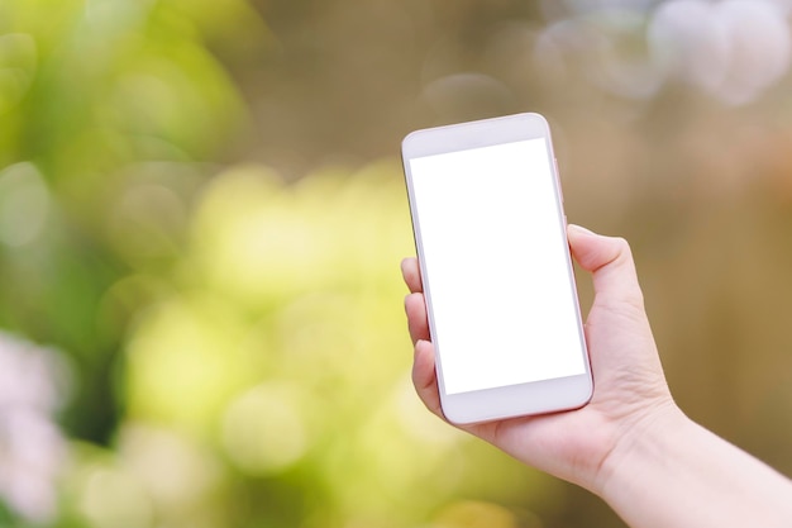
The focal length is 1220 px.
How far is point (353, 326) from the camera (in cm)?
85.9
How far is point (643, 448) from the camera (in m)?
0.539
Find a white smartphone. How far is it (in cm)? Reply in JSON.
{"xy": [496, 269], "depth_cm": 58.2}
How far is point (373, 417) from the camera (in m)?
0.848
